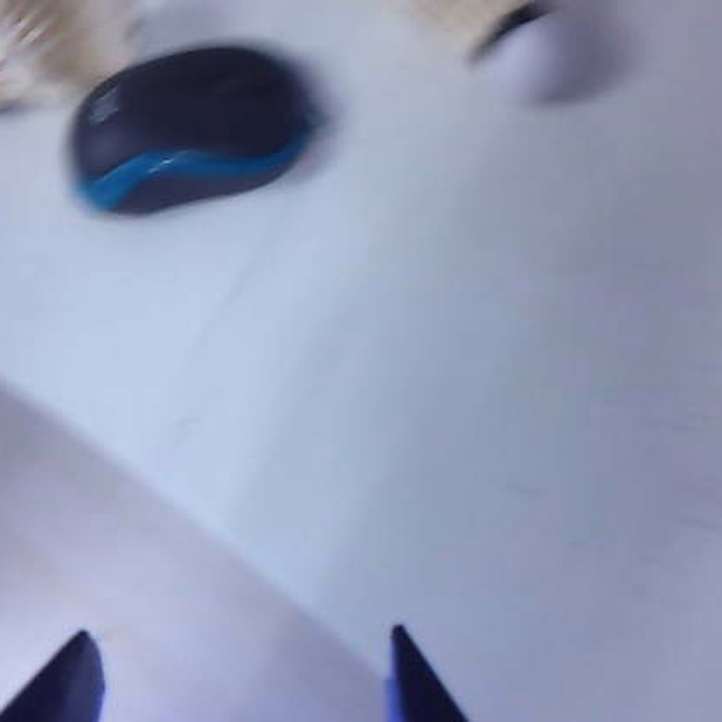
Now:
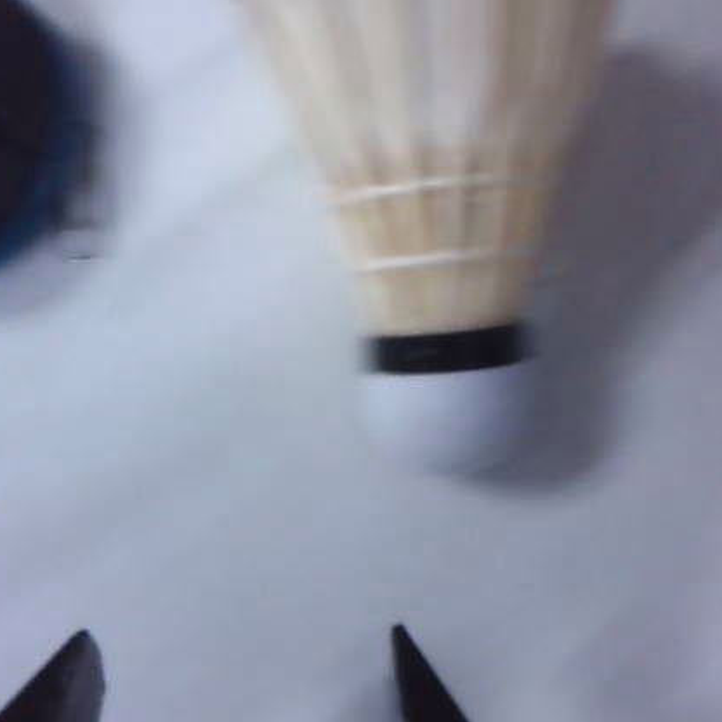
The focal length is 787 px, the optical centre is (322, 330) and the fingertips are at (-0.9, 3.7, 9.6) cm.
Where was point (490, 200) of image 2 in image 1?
out of view
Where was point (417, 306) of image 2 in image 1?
[480, 18]
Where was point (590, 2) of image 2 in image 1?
out of view
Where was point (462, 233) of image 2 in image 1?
out of view
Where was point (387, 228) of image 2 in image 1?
out of view
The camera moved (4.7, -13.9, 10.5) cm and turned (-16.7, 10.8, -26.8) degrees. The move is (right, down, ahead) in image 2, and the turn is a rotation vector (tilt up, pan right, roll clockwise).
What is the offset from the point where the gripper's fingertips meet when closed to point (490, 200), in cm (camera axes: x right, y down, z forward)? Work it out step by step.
Match in image 1: out of view, so can't triangulate
Depth ~ 11.4 cm
Right of the camera = (x - centre x) * depth / focal length = (490 - 322) * 11.4 / 787 = 2.4 cm
Down from the camera = (y - centre y) * depth / focal length = (200 - 330) * 11.4 / 787 = -1.9 cm
Offset = (right, down, depth) - fingertips = (2.4, -1.9, 11.4) - (-0.9, 3.7, 9.6) = (3.3, -5.6, 1.8) cm
Between the fingers? no
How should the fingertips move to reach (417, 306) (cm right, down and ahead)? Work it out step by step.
Match in image 1: (480, 18)
Lens distortion: small
Corrected for the turn = (480, 18) rotated by (16.7, -10.8, 26.8) degrees = (541, -172)
Parallax in y = -172 - 306 = -478 px
Pixels from centre = -172 - 330 = -502 px
Depth = (focal length * move down - pixels from centre * move ahead) / parallax = (787 * (-13.9) - (-502) * 10.5) / (-478) = (-10939.3 - (-5271)) / (-478) = -5668.3 / (-478) = 11.9 cm
Right of the camera = (x - centre x) * depth / focal length = (417 - 322) * 11.9 / 787 = 1.4 cm
Down from the camera = (y - centre y) * depth / focal length = (306 - 330) * 11.9 / 787 = -0.4 cm
Offset = (right, down, depth) - fingertips = (1.4, -0.4, 11.9) - (-0.9, 3.7, 9.6) = (2.3, -4.1, 2.3) cm
Between the fingers? no
